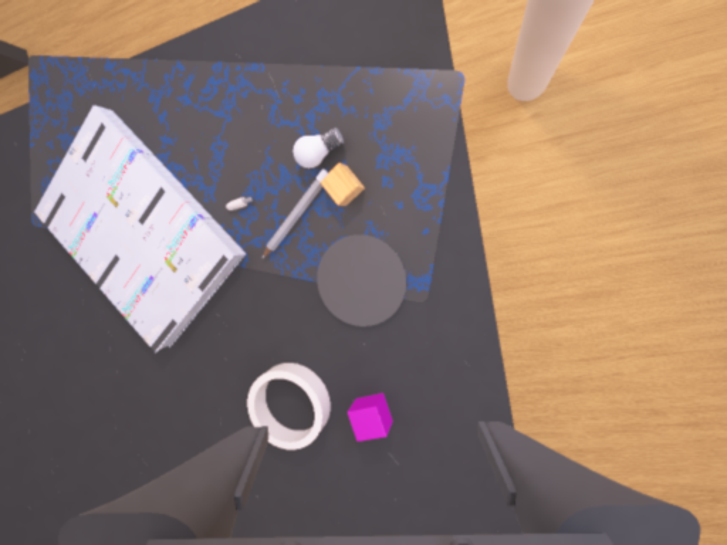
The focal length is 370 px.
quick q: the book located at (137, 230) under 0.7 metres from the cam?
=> yep
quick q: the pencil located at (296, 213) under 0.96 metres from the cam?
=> yep
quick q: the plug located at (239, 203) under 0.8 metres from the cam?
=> yep
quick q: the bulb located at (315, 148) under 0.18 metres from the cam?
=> nope
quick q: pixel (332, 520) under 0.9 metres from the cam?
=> yep
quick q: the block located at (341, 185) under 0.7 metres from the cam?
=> yep
